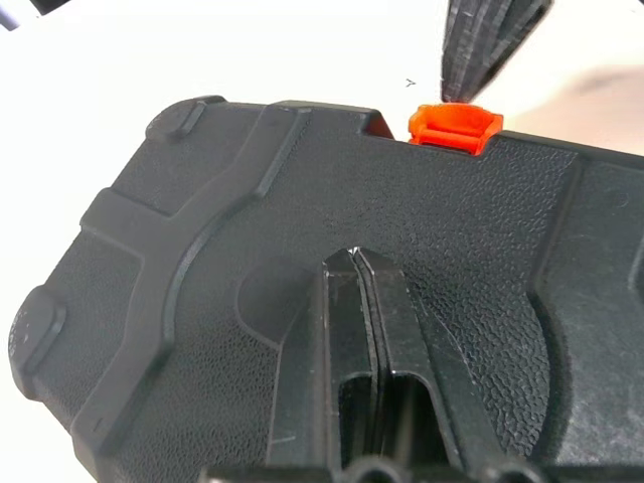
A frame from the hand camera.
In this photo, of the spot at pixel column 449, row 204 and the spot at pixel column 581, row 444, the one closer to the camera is the spot at pixel column 581, row 444.
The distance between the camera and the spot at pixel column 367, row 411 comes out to six centimetres.
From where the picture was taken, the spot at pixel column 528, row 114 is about sixteen centimetres away.
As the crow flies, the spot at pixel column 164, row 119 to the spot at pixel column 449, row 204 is twelve centimetres.
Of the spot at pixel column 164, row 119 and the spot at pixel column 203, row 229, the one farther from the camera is the spot at pixel column 164, row 119.
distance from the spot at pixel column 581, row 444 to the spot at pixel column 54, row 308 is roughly seventeen centimetres
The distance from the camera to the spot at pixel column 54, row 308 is fifteen centimetres.
